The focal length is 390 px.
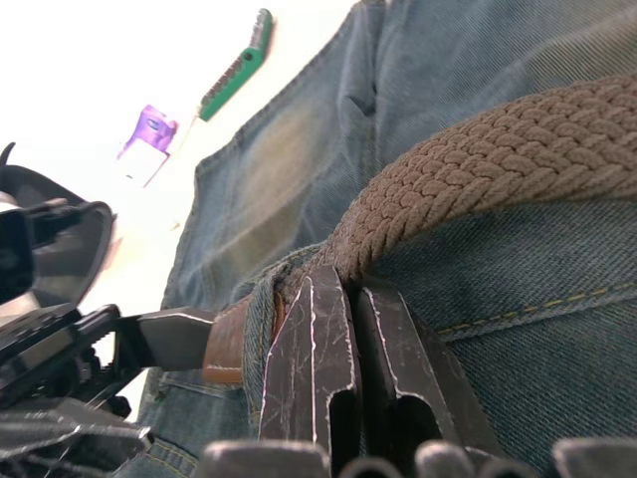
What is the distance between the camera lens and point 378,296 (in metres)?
0.08

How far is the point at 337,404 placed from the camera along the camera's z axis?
0.192 ft

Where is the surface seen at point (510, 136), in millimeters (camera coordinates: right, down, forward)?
(40, -21, 81)

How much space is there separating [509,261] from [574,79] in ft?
0.27

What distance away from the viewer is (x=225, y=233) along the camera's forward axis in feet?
1.10

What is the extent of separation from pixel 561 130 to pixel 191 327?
155mm

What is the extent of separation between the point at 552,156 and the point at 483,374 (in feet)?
0.18

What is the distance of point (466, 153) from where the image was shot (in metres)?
0.08

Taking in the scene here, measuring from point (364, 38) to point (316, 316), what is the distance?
0.26 meters

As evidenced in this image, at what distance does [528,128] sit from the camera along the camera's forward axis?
0.08m

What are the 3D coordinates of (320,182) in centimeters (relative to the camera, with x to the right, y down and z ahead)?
(0.1, -3.4, 24.5)

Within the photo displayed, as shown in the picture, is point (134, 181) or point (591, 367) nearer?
point (591, 367)

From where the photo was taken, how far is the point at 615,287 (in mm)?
89

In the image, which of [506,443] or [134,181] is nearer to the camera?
[506,443]

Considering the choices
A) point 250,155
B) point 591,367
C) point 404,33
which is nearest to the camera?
point 591,367

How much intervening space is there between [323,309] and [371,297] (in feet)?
0.04

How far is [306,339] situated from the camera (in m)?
0.07

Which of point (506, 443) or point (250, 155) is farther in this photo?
point (250, 155)

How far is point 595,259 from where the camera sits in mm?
92

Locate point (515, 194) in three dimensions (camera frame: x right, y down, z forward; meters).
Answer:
(0.038, -0.008, 0.076)

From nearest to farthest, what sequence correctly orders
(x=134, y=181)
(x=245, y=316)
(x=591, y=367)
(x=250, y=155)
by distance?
1. (x=591, y=367)
2. (x=245, y=316)
3. (x=250, y=155)
4. (x=134, y=181)

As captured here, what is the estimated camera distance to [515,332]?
96mm

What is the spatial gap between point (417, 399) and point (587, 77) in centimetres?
13.5
